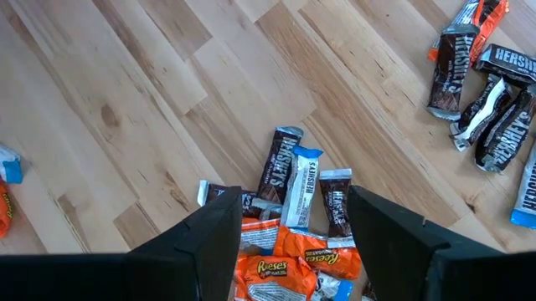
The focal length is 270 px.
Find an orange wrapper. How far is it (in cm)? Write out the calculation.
Location: (337, 260)
Endpoints: (313, 268), (324, 237)
Size in the image = √((324 − 313)² + (268 − 237)²) = 33 px
True size ≈ 3.0 cm
Depth = focal length × true size ÷ size in the image = 270 × 3.0 ÷ 33 = 24.5 cm
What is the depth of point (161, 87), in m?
0.31
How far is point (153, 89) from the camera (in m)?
0.31
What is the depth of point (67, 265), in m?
0.04
